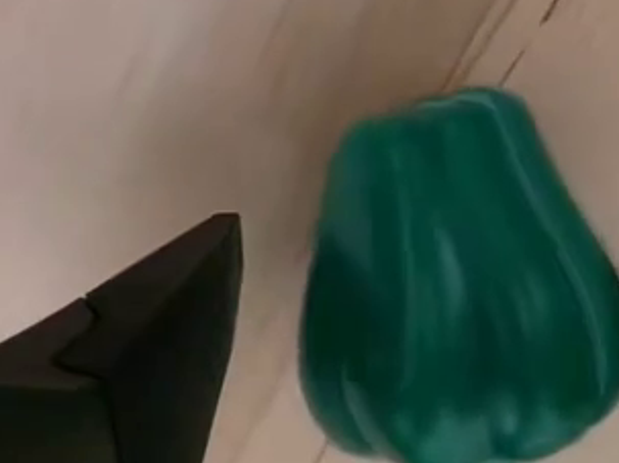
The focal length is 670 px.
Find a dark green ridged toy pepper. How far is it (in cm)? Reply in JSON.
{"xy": [462, 280], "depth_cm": 9.4}
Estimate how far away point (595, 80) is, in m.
0.129
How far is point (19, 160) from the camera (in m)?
0.121
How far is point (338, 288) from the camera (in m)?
0.103
